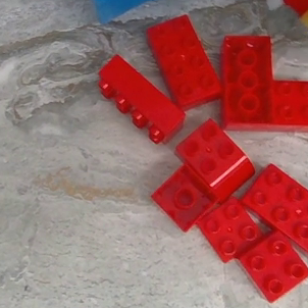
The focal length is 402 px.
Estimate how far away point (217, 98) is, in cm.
28.5
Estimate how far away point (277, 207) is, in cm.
25.1
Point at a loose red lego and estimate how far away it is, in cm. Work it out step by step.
Location: (225, 161)
Edges: (190, 135), (238, 188)
Apparent span = √((238 - 190)² + (188 - 135)²) = 72 px
True span ≈ 4.7 cm
Depth = focal length · true span / apparent span = 402 · 4.7 / 72 = 26.2 cm
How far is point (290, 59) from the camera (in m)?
0.292
